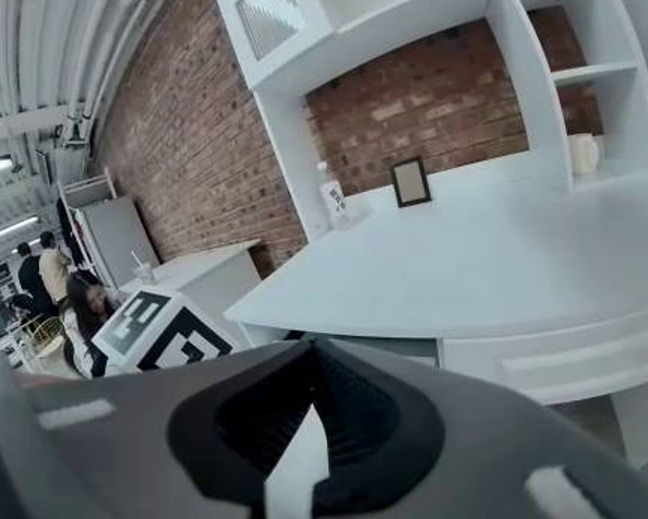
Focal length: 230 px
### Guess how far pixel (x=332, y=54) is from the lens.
46.6 cm

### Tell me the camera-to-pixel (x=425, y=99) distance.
59.9 cm

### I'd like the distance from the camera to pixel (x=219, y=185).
119.1 cm

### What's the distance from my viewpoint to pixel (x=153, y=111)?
116.4 cm

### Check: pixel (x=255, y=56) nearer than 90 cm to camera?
yes

